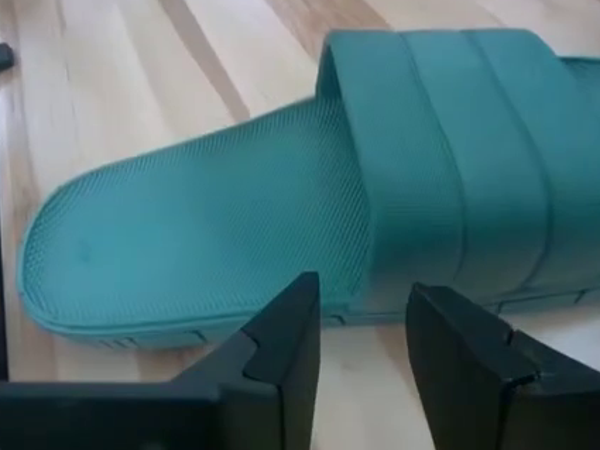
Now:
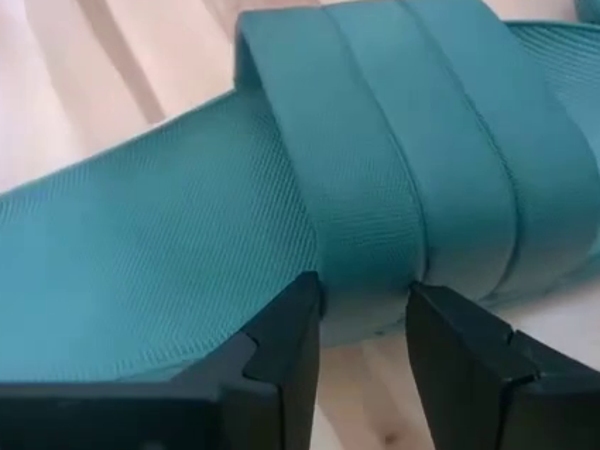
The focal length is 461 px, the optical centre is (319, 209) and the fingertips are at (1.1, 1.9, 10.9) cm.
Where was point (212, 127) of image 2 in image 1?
[292, 125]
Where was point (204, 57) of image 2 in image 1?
[285, 67]
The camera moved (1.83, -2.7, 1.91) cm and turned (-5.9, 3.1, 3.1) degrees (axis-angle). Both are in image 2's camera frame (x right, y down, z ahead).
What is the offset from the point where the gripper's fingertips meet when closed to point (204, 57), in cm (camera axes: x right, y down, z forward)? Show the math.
Same point in image 1: (285, 67)
Lens distortion: small
With the camera's turn undone = (285, 67) rotated by (5.9, -3.1, -3.1) degrees = (249, 15)
Shift in x = 249 - 204 = 45 px
Pixels from centre = 249 - 319 = -70 px
Depth = (focal length · move right - pixels from centre · move ahead) / shift = (461 · 1.83 - (-70) · 1.91) / 45 = (843.63 - (-133.7)) / 45 = 977.33 / 45 = 21.7 cm
Right of the camera = (x - centre x) · depth / focal length = (204 - 319) · 21.7 / 461 = -5.4 cm
Down from the camera = (y - centre y) · depth / focal length = (57 - 209) · 21.7 / 461 = -7.2 cm
Offset = (right, down, depth) - fingertips = (-5.4, -7.2, 21.7) - (1.1, 1.9, 10.9) = (-6.5, -9.1, 10.8) cm
Between the fingers? no
